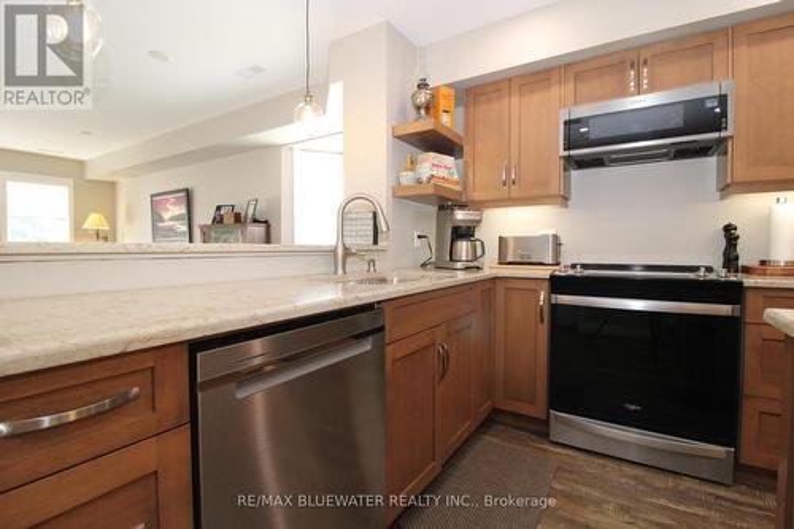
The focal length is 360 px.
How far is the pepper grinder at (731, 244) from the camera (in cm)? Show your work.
Edge pixels: (730, 222), (730, 273)
Physical size ~ 26.8 cm
Size in pixels = 273 - 222 = 51 px
Depth = focal length * physical size / size in pixels = 360 * 26.8 / 51 = 189.2 cm
